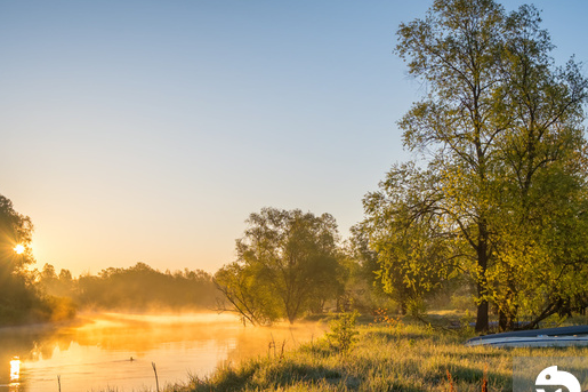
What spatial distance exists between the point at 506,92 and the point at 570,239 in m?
6.64

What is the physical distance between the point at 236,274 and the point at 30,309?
20.6 metres

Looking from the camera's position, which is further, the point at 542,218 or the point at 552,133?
the point at 552,133

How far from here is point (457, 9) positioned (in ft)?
67.4

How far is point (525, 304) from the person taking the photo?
57.4 feet

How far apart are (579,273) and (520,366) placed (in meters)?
8.17

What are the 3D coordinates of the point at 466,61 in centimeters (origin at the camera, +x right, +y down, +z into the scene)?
(750, -583, 2064)

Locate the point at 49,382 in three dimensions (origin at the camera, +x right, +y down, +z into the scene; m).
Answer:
(-8.84, 6.79, 17.88)

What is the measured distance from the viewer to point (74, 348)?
3065 cm

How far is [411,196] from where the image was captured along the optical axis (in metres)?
20.3

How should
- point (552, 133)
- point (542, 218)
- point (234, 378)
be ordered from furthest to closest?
point (552, 133)
point (542, 218)
point (234, 378)

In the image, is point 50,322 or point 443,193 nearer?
point 443,193

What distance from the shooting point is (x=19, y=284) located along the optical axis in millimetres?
45760

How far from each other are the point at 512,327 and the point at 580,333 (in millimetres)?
2791

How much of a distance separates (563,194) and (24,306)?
4589 cm

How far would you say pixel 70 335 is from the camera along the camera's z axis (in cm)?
4023

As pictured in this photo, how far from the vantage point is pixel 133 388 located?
15.1m

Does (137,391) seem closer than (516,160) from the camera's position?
Yes

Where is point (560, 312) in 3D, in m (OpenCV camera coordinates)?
(12.04, 5.27, 20.62)

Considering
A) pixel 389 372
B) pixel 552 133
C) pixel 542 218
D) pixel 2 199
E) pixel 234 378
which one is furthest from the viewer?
pixel 2 199

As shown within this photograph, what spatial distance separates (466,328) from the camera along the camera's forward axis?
67.4 ft

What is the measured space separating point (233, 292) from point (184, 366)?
843 inches

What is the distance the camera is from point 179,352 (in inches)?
1063
